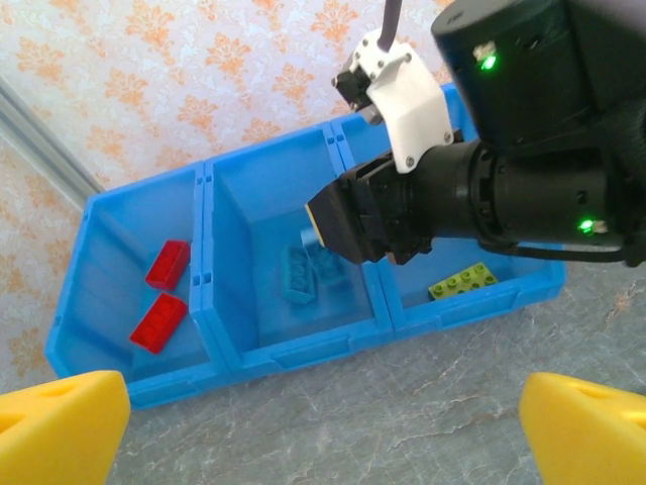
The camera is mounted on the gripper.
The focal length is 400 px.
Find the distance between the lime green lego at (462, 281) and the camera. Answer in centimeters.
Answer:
40 centimeters
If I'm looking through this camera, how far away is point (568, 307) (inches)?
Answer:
15 inches
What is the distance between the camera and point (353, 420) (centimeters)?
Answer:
36 centimeters
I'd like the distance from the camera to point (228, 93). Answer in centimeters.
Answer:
55 centimeters
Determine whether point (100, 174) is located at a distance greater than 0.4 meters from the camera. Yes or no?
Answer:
Yes
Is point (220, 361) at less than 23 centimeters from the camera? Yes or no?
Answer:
No
